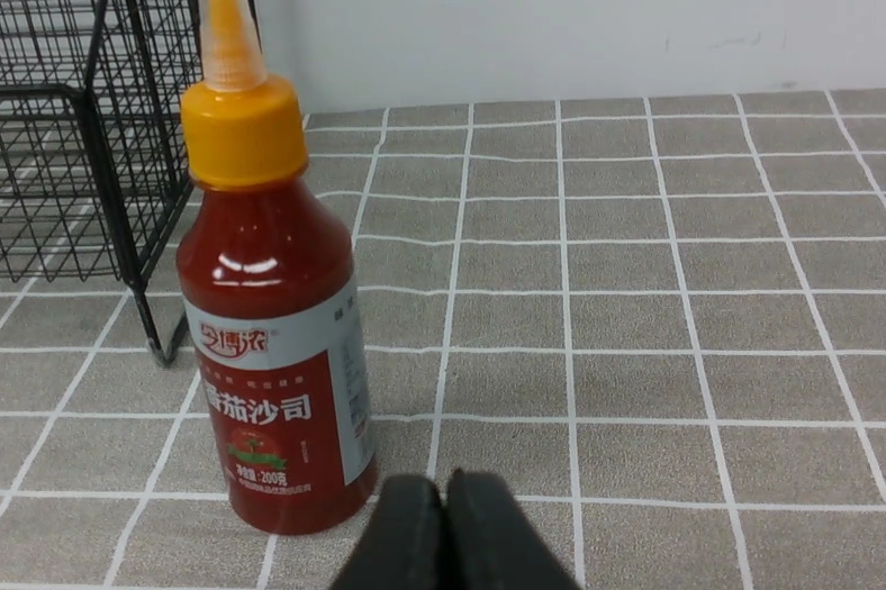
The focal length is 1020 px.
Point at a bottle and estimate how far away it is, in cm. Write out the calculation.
Location: (265, 252)
Edge pixels: (176, 264), (350, 243)
Size in the image = √((350 − 176)² + (264 − 243)²) = 175 px
True size ≈ 4.9 cm
Distance = focal length × true size ÷ size in the image = 1020 × 4.9 ÷ 175 = 28.6 cm
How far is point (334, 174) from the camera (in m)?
0.532
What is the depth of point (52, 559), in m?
0.330
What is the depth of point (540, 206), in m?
0.490
